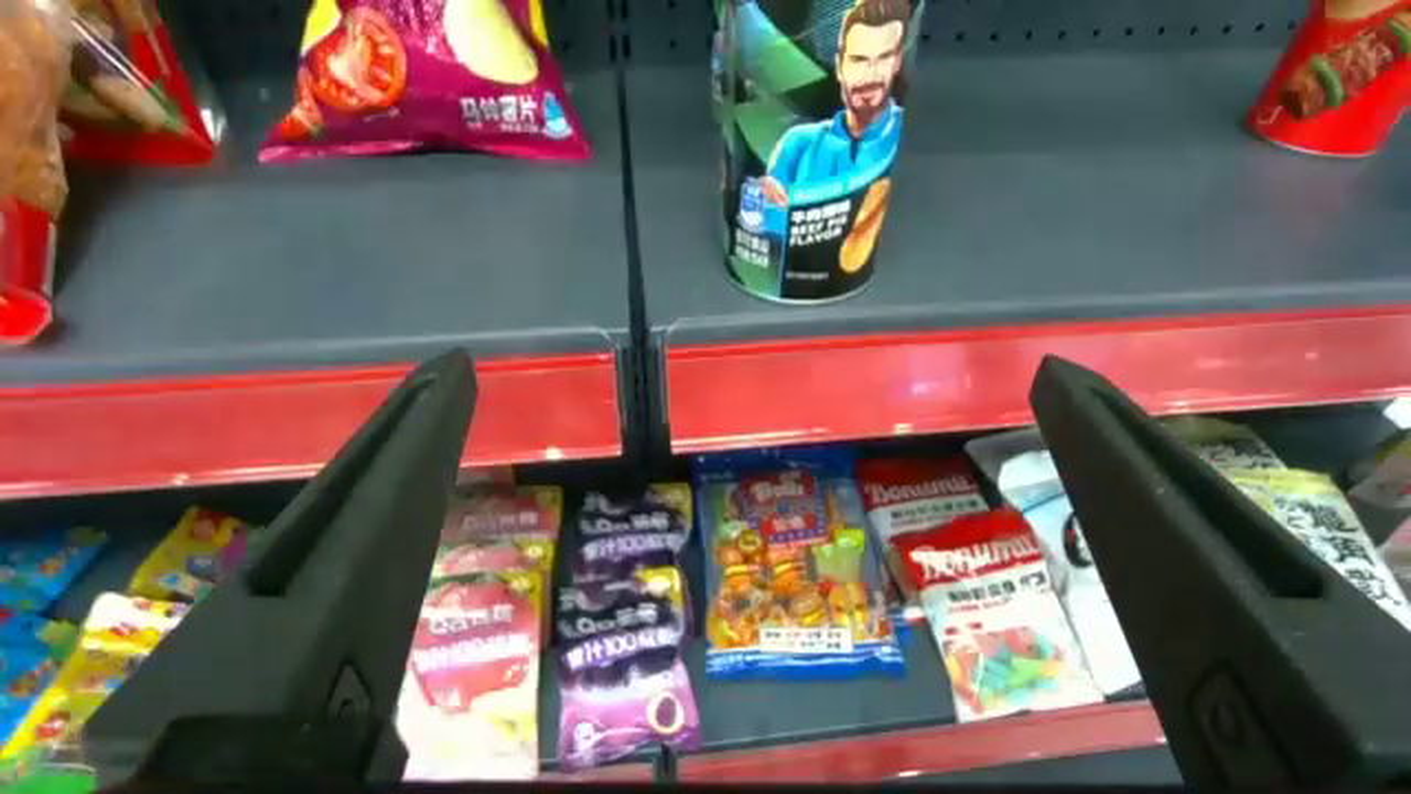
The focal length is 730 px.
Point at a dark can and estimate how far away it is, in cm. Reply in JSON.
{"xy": [810, 58], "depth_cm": 22.1}
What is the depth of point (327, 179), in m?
0.363
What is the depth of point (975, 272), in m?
0.300
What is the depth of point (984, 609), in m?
0.613
